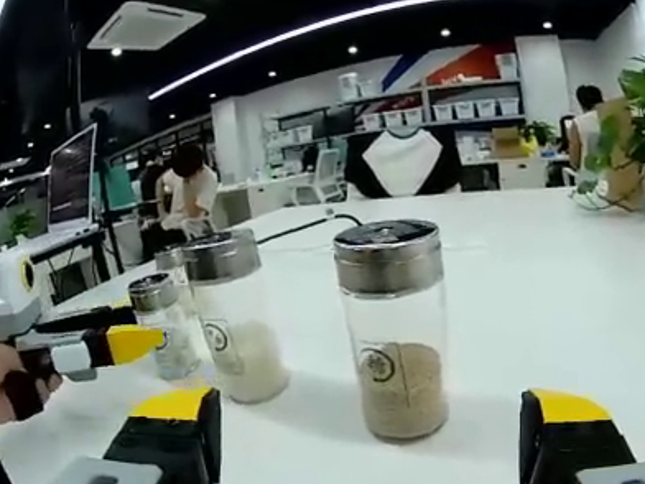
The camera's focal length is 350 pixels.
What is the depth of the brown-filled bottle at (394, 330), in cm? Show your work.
Physical size ~ 4.8 cm
Endpoints: (349, 335), (444, 325)
Apparent size = sqrt((444 - 349)**2 + (335 - 325)**2) = 96 px
Distance = focal length * physical size / apparent size = 350 * 4.8 / 96 = 17.5 cm
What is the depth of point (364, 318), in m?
0.163
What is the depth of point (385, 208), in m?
1.008
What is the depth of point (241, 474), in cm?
15.9
